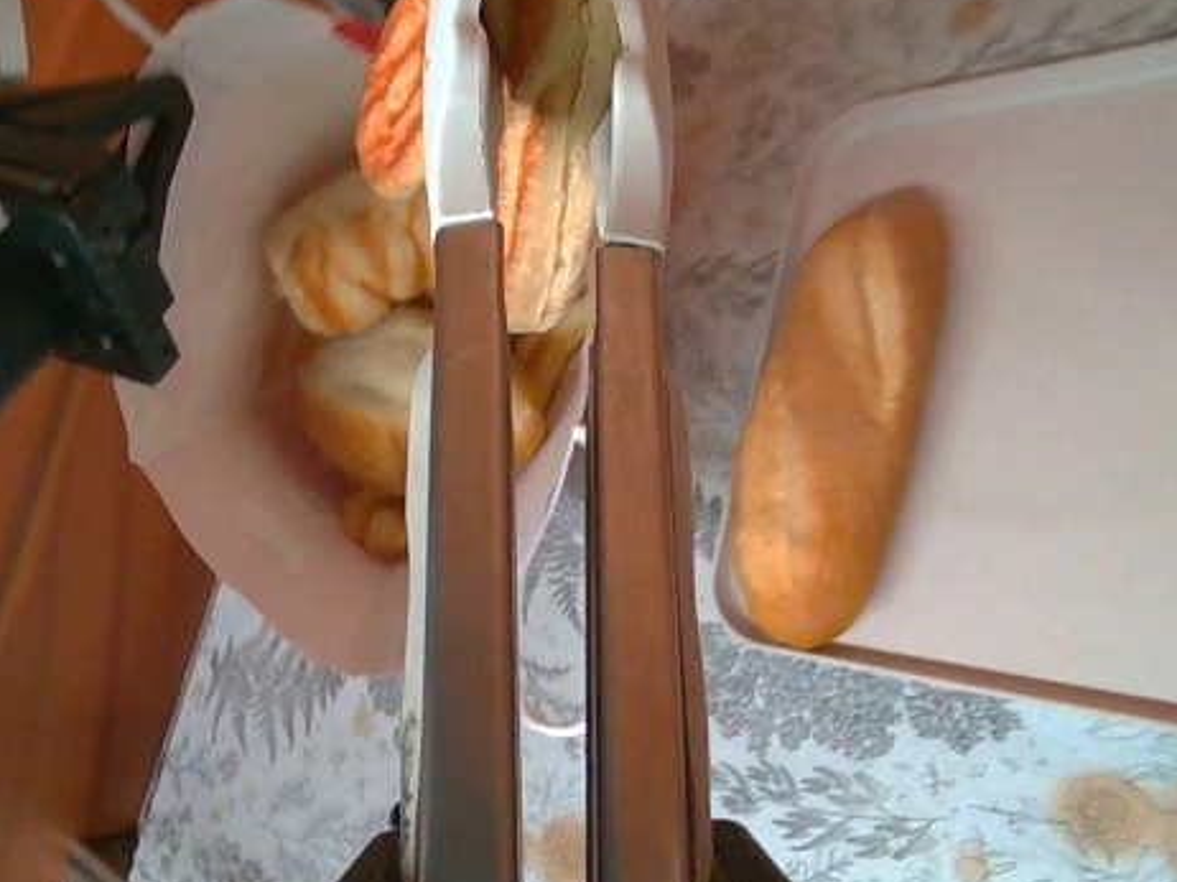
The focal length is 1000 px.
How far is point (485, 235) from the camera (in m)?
0.096
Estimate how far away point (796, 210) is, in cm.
49.2
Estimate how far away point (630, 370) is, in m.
0.090
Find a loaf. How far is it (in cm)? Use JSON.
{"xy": [824, 455], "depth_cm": 39.8}
